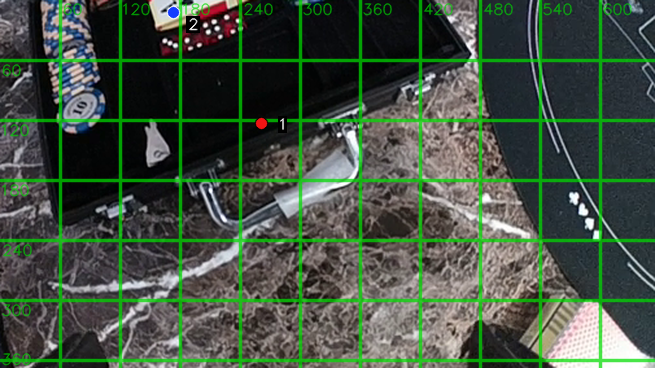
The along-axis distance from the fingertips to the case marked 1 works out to 18 cm.
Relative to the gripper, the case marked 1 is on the left.
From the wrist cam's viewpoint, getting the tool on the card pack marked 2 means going up.
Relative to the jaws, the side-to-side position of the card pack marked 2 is 8 cm to the left.
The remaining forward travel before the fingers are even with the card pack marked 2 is 26 cm.
